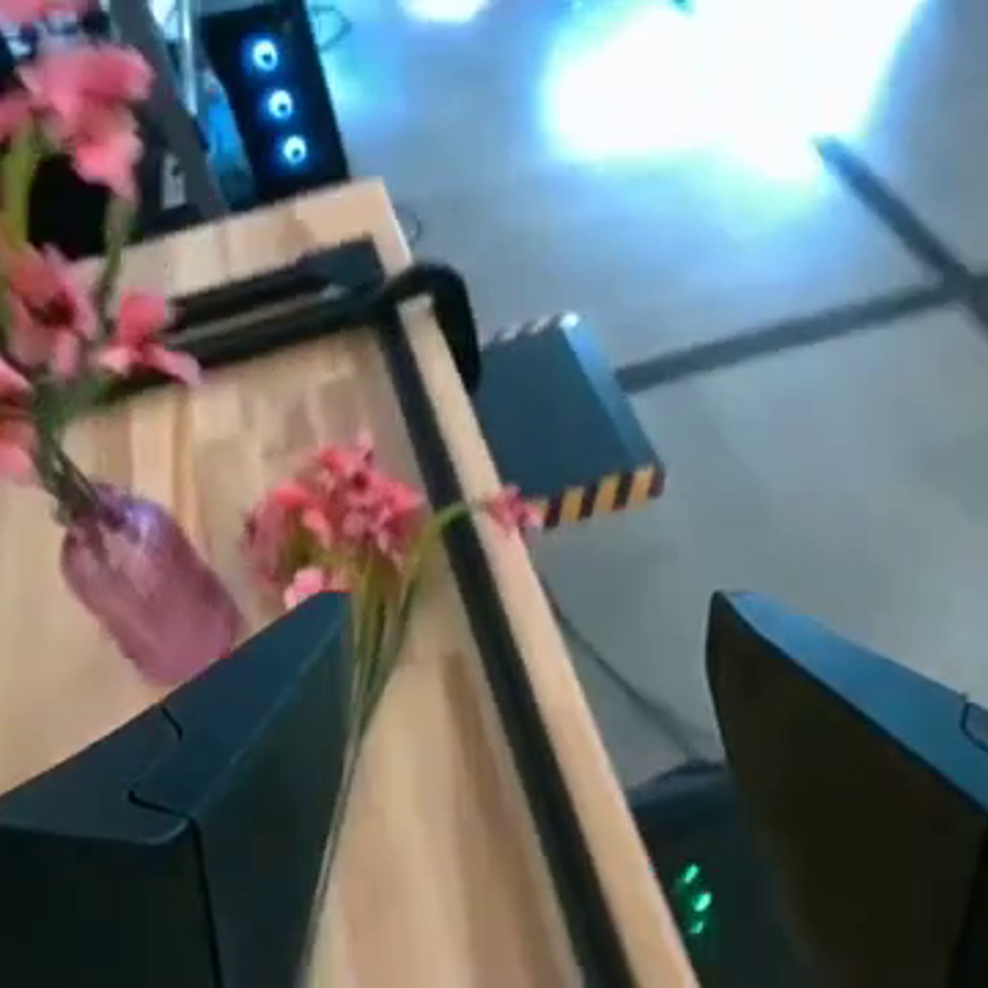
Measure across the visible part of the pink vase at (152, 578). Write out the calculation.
Physical size ≈ 5.6 cm
Edge pixels: (100, 618), (194, 547)
Size in the image = sqrt((194 - 100)^2 + (618 - 547)^2) = 118 px
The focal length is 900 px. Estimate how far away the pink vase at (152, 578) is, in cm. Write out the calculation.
Distance from the camera = focal length * physical size / size in the image = 900 * 5.6 / 118 = 42.7 cm
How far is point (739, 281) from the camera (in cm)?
184.5
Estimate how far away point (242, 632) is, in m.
0.50
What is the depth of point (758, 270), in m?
1.86
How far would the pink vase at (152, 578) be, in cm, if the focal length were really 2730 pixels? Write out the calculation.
Distance from the camera = focal length * physical size / size in the image = 2730 * 5.6 / 118 = 129.6 cm
